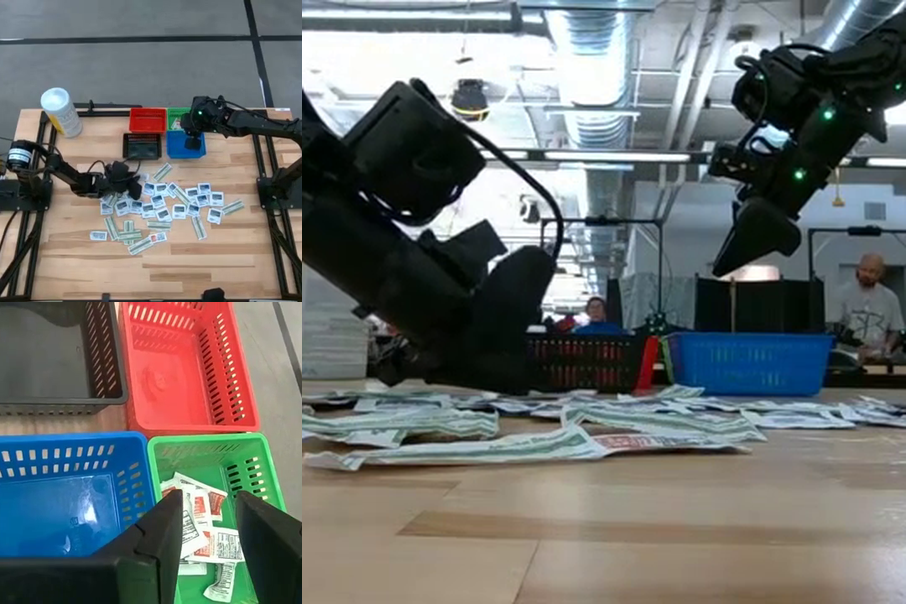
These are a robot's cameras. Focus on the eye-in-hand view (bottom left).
Q1. How much further along its pointing direction must the tool tip go to reach the level of the green bin at x=204, y=442?
A) 41.6 cm
B) 10.7 cm
C) 21.1 cm
D) 82.1 cm
A1. B

